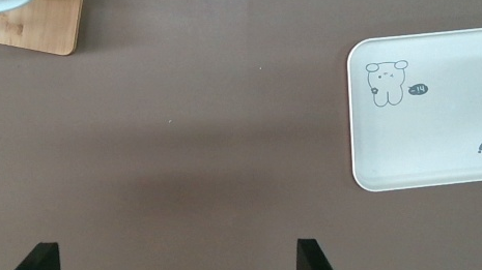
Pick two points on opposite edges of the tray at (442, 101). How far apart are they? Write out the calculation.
True size ~ 21.6 cm
Edges: (437, 33), (451, 183)
Apparent size = sqrt((451 - 437)**2 + (183 - 33)**2) = 151 px
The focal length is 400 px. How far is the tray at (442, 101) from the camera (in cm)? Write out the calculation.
Distance = focal length * true size / apparent size = 400 * 21.6 / 151 = 57.2 cm
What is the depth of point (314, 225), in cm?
58.1
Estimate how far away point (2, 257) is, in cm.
57.7
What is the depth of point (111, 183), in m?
0.568
